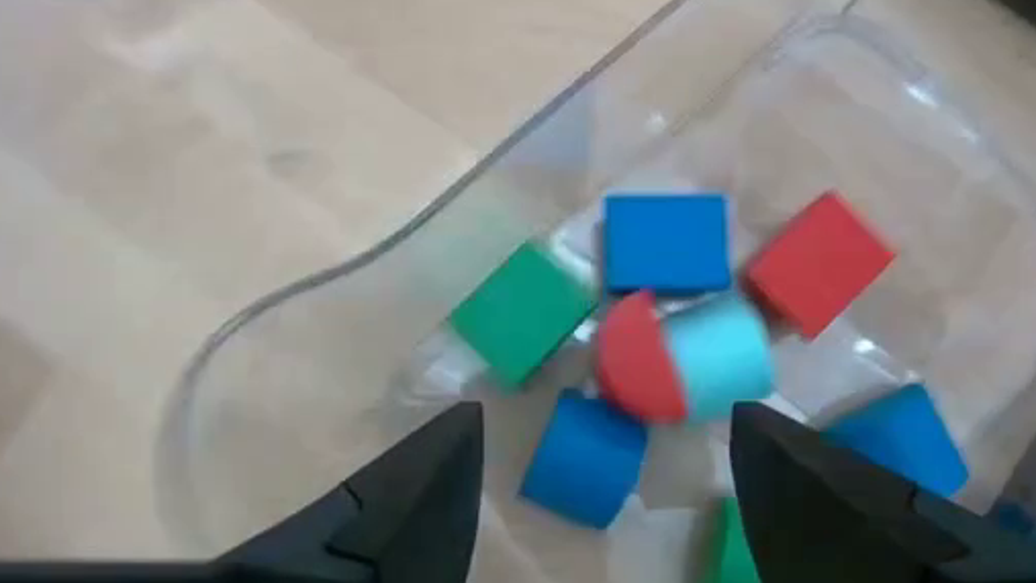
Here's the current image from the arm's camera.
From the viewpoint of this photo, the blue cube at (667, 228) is 0.205 m away.
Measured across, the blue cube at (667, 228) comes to 0.038 m.
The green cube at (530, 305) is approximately 0.036 m in width.
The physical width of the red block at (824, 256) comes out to 0.039 m.
